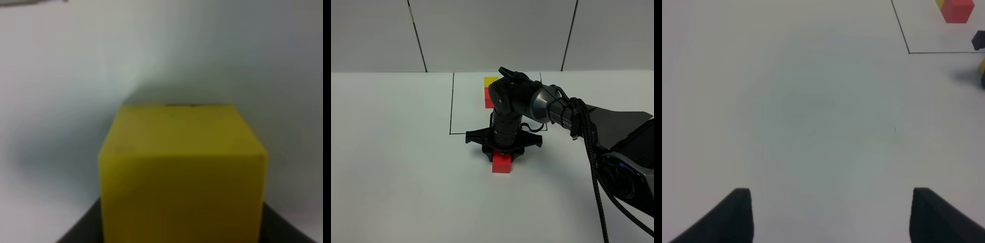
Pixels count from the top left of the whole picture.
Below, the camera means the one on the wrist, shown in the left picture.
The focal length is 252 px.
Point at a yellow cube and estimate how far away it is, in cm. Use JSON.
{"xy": [182, 172], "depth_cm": 7.2}
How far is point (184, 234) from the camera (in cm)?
7.7
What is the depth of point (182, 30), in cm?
9.6
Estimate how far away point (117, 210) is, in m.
0.076
